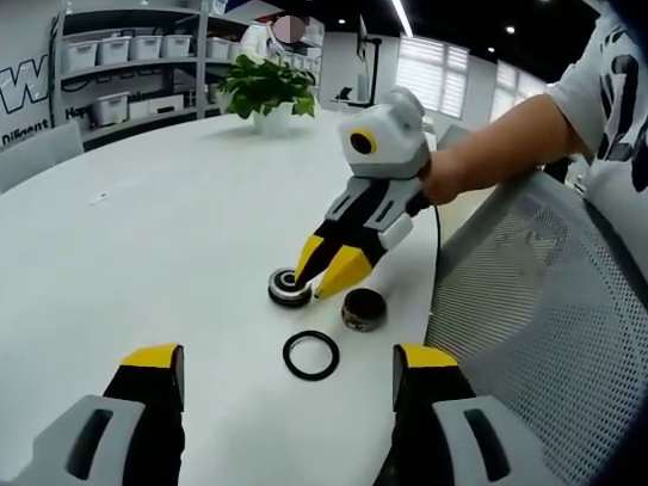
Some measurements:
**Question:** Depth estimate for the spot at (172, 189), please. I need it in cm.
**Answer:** 41.6cm

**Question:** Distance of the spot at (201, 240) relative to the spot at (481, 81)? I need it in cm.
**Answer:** 581.4cm

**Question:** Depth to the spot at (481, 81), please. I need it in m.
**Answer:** 3.649m

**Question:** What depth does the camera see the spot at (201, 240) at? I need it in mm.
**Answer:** 304mm

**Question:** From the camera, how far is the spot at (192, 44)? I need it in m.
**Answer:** 1.657m

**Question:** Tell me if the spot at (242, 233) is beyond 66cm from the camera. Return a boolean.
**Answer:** False

